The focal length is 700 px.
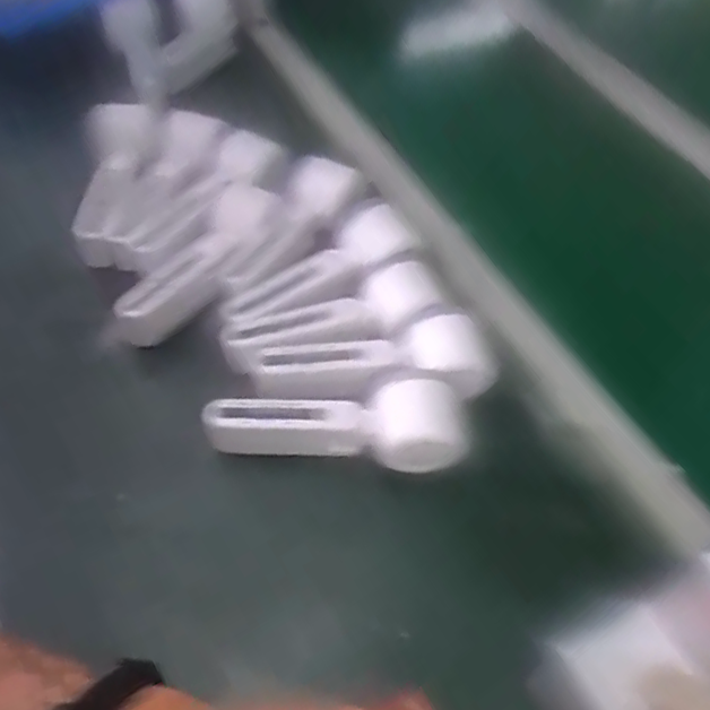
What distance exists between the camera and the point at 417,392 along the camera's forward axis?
464mm

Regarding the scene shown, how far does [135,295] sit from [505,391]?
0.275 metres

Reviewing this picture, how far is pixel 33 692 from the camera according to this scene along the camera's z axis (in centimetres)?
30.5

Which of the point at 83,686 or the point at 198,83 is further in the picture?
the point at 198,83

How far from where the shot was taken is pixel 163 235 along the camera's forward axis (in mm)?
523

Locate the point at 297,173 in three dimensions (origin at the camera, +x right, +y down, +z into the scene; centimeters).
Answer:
(-4.5, -14.3, 55.1)

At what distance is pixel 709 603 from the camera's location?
0.336 m

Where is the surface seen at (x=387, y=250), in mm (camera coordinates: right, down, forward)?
(24, -79, 529)

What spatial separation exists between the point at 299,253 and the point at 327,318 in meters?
0.057

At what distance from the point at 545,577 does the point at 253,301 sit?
0.365m

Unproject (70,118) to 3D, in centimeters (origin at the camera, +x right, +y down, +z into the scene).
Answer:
(-28.9, -24.1, 71.1)

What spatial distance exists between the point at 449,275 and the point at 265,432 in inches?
7.95

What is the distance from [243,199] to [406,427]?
0.738 feet

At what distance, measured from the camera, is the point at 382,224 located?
1.730 ft

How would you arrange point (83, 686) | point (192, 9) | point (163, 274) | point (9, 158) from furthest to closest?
point (9, 158) > point (192, 9) > point (163, 274) > point (83, 686)

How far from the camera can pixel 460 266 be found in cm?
58.1

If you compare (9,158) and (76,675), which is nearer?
(76,675)

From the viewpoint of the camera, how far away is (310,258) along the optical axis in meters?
0.526

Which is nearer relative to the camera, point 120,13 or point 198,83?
point 120,13

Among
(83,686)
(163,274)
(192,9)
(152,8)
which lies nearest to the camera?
(83,686)

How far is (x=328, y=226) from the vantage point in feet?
1.769

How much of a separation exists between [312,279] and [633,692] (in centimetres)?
33.1

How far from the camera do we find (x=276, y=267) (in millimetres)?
521
